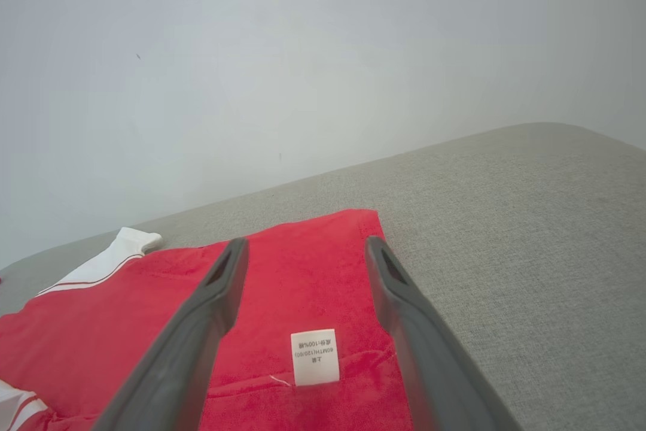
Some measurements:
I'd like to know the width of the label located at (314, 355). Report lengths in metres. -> 0.025
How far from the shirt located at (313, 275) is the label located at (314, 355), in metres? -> 0.079
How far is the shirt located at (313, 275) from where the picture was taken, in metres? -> 0.231
